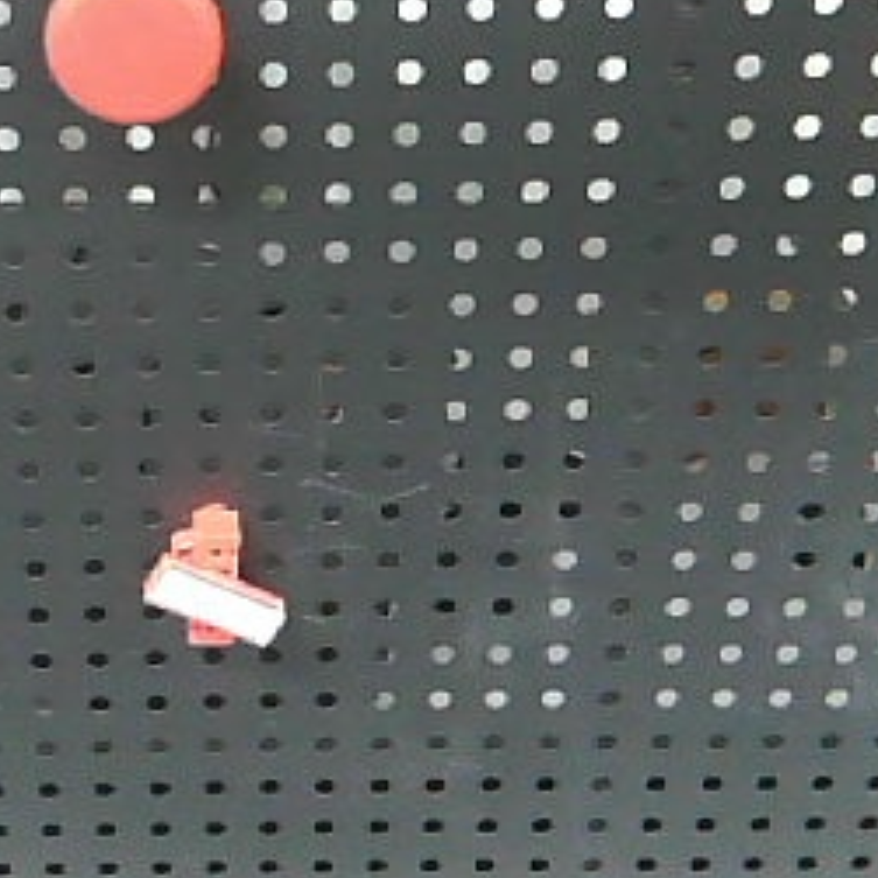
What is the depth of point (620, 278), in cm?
42.5
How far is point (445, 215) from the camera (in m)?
0.416
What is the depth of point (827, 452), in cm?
45.0
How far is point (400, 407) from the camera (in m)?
0.440
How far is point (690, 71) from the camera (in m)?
0.401
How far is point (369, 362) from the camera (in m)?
0.435
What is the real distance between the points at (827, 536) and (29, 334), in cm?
21.9
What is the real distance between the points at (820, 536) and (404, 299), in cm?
13.6
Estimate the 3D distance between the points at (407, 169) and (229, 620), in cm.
13.0
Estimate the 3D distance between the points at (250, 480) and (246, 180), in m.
0.087
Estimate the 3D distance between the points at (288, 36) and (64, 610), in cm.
17.4
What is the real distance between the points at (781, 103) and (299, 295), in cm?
12.4
